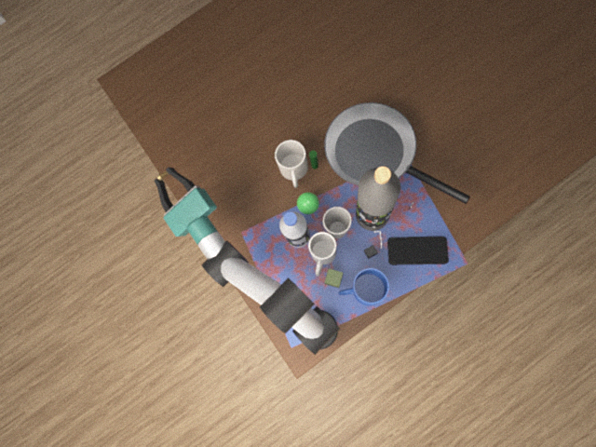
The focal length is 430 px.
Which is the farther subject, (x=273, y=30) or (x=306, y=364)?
(x=273, y=30)

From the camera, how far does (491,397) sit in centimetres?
160.7

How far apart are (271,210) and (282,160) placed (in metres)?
0.146

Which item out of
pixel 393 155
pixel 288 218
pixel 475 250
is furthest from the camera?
pixel 475 250

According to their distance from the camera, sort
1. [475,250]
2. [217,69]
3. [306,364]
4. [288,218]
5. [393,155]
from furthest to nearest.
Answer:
[475,250], [217,69], [393,155], [306,364], [288,218]

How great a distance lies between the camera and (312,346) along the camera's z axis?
0.918 m

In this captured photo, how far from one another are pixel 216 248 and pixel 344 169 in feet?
1.389

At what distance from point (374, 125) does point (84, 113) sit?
155.4cm

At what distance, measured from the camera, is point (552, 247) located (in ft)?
5.611

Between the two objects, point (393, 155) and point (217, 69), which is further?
point (217, 69)

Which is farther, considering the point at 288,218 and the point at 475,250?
the point at 475,250

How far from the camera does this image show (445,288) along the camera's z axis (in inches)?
67.54

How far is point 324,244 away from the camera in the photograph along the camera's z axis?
1125mm

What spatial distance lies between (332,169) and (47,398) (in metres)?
1.558

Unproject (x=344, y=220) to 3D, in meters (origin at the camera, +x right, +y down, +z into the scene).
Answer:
(0.118, -0.008, 1.102)

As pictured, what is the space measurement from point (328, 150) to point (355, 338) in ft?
2.847

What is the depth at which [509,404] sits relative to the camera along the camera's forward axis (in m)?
1.594

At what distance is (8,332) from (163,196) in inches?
53.91

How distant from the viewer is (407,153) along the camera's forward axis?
1144mm

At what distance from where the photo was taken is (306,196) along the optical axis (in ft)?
3.625

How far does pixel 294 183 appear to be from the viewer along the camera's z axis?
1.112 meters

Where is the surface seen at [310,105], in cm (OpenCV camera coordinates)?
(3.6, -33.7, 123.0)

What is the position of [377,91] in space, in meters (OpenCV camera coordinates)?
(0.226, -0.374, 1.219)
